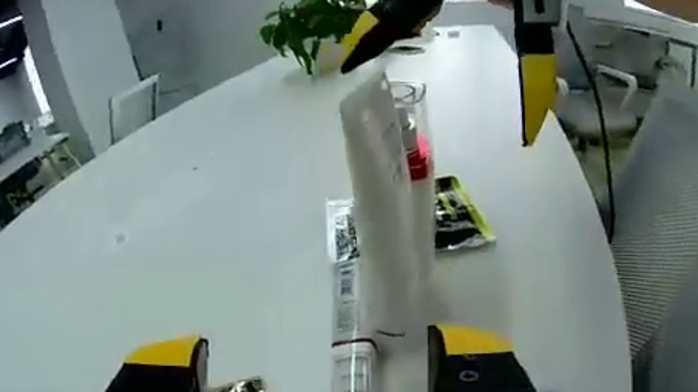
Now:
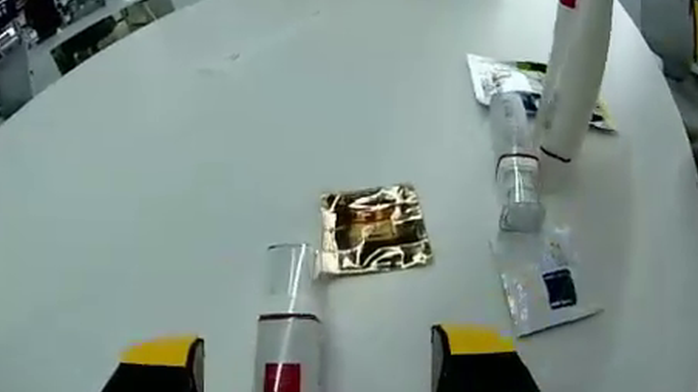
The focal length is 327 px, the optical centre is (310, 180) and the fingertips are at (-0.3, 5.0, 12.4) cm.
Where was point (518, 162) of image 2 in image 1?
[353, 348]
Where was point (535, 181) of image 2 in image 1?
[369, 364]
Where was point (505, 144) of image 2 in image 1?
[340, 327]
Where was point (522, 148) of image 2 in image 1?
[359, 332]
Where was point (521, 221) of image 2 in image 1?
out of view
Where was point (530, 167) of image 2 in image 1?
[364, 353]
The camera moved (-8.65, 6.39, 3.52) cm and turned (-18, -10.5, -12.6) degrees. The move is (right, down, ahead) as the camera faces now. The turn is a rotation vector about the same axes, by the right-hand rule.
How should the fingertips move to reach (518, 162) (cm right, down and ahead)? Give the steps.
In image 1: (353, 348)
Lens distortion: too large to triangulate
Depth: about 17.6 cm
Right of the camera: about 13.1 cm
Down from the camera: about -1.1 cm
From the fingertips = (right, down, depth) - fingertips = (13.1, -1.1, 17.6) - (-0.3, 5.0, 12.4) = (13.4, -6.1, 5.2) cm
Between the fingers? no
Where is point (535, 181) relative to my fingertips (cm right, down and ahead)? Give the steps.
In image 1: (369, 364)
Lens distortion: too large to triangulate
Depth: about 16.6 cm
Right of the camera: about 13.8 cm
Down from the camera: about 0.0 cm
From the fingertips = (right, down, depth) - fingertips = (13.8, 0.0, 16.6) - (-0.3, 5.0, 12.4) = (14.1, -5.0, 4.2) cm
Between the fingers? no
